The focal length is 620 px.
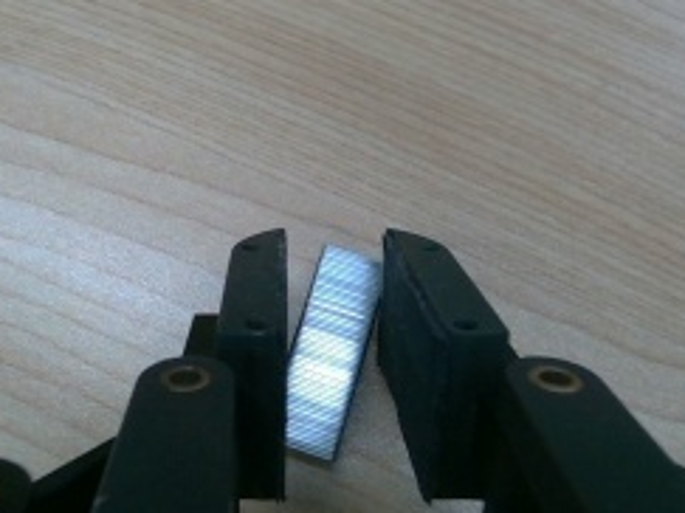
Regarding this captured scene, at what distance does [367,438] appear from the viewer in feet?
0.359

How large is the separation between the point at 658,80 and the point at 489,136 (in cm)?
4.2

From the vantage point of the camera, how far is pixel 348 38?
138 mm

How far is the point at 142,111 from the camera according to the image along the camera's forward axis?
126 millimetres

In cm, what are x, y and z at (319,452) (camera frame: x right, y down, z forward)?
(-0.4, 3.1, 9.9)

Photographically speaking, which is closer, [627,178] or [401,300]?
[401,300]

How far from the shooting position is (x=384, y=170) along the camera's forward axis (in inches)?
5.02

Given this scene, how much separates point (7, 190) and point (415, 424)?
0.092 metres

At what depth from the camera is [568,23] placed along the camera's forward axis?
14.5cm

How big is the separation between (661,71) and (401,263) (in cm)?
9.3

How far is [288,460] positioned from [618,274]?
0.073m

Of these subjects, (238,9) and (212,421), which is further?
(238,9)

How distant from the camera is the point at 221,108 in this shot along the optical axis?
0.422 feet

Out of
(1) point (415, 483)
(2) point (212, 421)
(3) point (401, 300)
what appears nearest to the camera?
(2) point (212, 421)

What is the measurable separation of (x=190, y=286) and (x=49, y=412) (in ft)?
0.110

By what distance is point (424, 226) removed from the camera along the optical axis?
0.407 feet

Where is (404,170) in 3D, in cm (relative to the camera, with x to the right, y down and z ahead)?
(1.2, -1.8, 12.8)

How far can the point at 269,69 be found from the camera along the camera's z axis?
13.3 centimetres

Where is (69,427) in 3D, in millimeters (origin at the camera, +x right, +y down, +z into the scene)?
(-48, 30, 104)

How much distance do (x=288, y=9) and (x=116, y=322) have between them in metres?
0.080

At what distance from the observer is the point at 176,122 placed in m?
0.126

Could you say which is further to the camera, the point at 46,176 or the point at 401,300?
the point at 46,176

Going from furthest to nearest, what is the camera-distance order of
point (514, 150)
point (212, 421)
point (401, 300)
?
point (514, 150) → point (401, 300) → point (212, 421)
